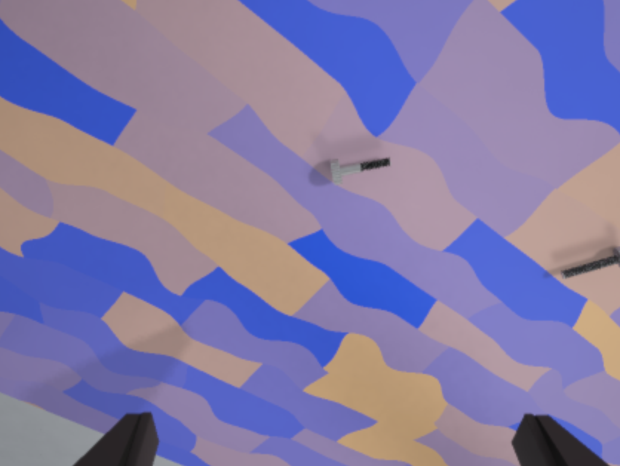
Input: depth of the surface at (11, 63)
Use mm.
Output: 165
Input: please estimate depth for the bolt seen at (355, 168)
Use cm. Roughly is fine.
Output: 18
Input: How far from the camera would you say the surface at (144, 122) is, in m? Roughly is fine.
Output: 0.18
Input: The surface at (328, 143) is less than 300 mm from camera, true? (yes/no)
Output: yes
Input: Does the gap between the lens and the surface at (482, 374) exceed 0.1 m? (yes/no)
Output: yes
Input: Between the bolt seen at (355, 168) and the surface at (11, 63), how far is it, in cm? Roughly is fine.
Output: 13
